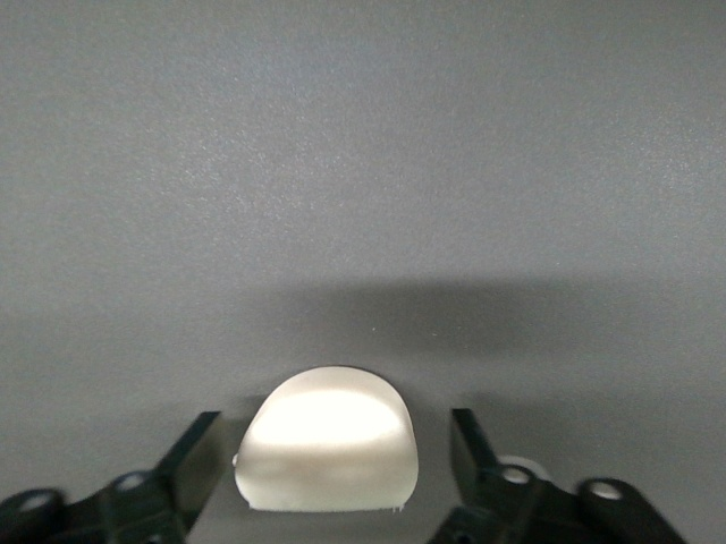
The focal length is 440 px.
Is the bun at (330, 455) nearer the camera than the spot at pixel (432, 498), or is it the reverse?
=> The bun at (330, 455).
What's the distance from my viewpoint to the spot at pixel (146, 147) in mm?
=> Approximately 170 millimetres.
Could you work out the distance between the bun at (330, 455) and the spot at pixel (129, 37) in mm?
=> Approximately 171 millimetres.
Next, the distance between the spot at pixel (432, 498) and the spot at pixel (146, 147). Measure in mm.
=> Approximately 183 millimetres.
